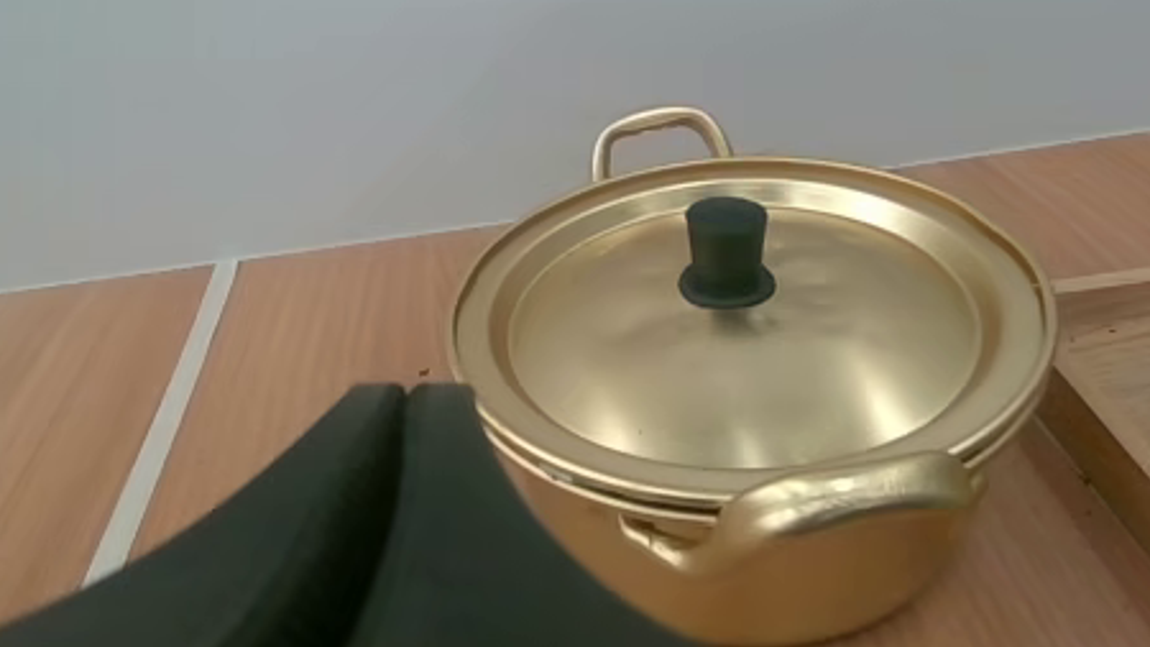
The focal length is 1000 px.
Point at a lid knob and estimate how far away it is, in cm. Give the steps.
Pixel: (729, 277)
Edge pixels: (728, 198), (728, 308)
Span in pixels = 308 - 198 = 110 px
Real span ≈ 3.1 cm
Depth = focal length * real span / span in pixels = 1000 * 3.1 / 110 = 28.2 cm
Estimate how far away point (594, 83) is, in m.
0.475
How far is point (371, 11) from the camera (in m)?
0.454
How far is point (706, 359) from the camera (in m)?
0.263
